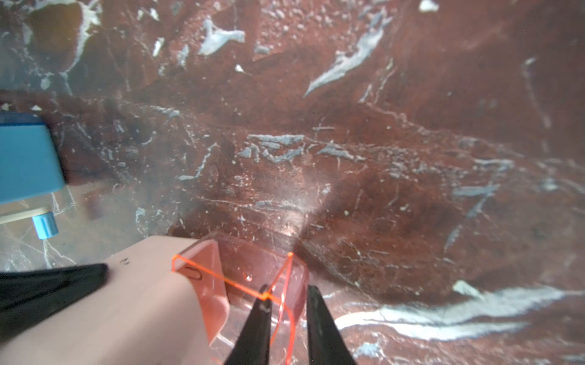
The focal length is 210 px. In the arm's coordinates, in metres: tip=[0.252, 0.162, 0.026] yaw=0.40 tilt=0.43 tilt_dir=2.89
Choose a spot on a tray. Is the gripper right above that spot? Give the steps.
Tray: at (253, 268)
Going straight down, the gripper lands at: (298, 276)
Error right in the image: about -0.026 m
Error up in the image: about -0.001 m
Image right, in the arm's axes = (cos(yaw), sin(yaw)) = (cos(0.40), sin(0.40)) = (0.921, 0.389)
Image up, in the arm's axes = (-sin(yaw), cos(yaw)) = (-0.389, 0.921)
Move = error right * image right + error up * image up = -0.026 * (0.921, 0.389) + (-0.001) * (-0.389, 0.921) = (-0.024, -0.011) m
Goal = tip + move = (0.252, 0.162) + (-0.024, -0.011) = (0.228, 0.151) m
Length of the move = sqrt((-0.024)^2 + (-0.011)^2) = 0.026 m
Lined up (within 0.02 m)? 0.026 >= 0.02, so no
